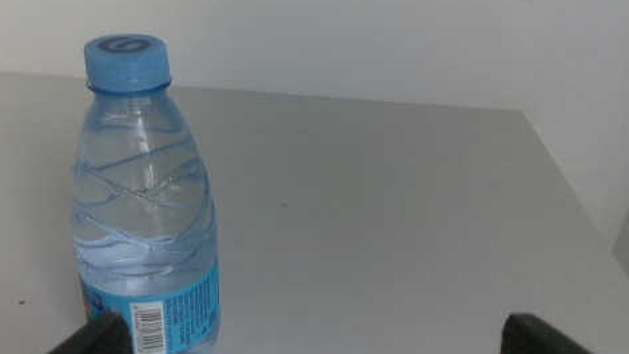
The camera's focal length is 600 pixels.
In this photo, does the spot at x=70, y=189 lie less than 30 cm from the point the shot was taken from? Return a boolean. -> false
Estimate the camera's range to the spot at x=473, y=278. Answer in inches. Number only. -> 15.6
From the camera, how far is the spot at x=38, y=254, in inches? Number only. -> 14.9
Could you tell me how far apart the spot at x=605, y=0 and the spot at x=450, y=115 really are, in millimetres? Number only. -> 175
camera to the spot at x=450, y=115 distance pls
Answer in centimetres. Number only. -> 64.9
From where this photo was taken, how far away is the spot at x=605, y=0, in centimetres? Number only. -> 60.0
